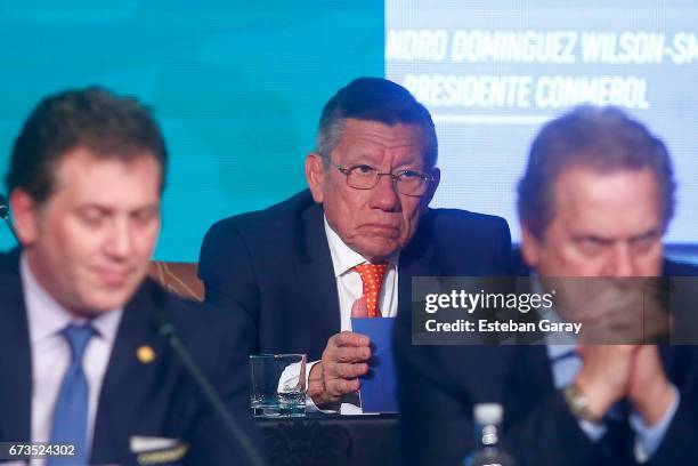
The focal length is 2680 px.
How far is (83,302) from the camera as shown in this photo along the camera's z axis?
6594mm

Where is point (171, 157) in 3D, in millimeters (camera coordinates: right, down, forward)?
(-465, -199, 7023)

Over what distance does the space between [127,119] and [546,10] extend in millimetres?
1253

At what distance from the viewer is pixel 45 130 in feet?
22.0

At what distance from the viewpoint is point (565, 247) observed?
6941 millimetres

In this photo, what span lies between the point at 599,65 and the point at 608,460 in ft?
3.68

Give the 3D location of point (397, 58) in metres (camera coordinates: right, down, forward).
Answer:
(0.13, -0.47, 7.25)

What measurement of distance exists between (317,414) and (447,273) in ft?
1.69

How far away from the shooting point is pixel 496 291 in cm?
710

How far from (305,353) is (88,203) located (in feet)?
3.26

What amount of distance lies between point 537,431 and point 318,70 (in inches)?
47.0

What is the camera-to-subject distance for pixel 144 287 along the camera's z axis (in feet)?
22.0

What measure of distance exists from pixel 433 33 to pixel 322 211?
0.62m

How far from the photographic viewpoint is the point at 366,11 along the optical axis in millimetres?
7289

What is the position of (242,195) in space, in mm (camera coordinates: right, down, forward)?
(-290, -101, 7270)

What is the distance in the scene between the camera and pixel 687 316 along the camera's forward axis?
7.07 metres

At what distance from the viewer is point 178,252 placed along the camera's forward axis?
7.14 m

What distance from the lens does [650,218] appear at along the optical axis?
6945 millimetres
